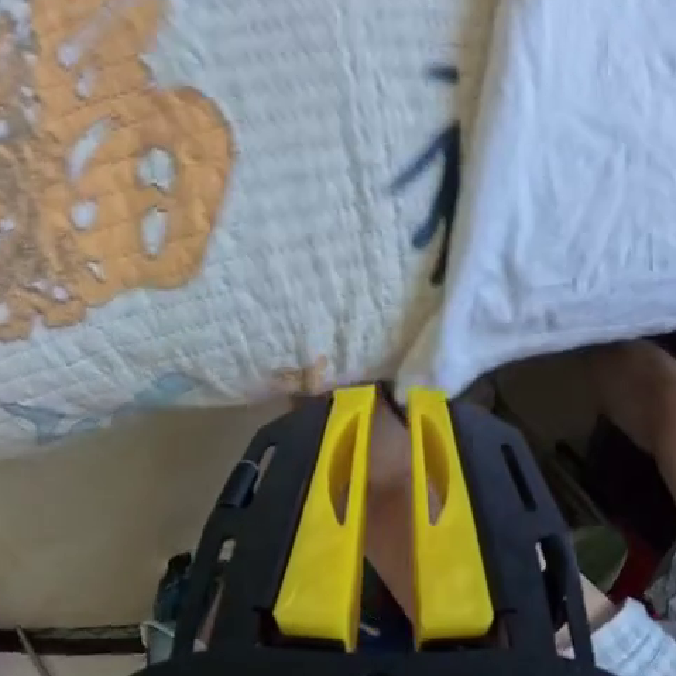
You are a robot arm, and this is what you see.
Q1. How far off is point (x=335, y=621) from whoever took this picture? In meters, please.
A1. I'd estimate 0.057 meters.

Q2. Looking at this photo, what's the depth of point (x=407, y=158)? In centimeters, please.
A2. 16.3 centimeters.

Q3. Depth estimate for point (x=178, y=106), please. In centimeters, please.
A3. Looks like 14.2 centimeters.

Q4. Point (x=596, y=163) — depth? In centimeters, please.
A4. Maybe 17.4 centimeters.

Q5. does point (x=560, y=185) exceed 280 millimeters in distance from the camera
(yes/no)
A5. no

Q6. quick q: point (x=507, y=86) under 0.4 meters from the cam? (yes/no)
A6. yes

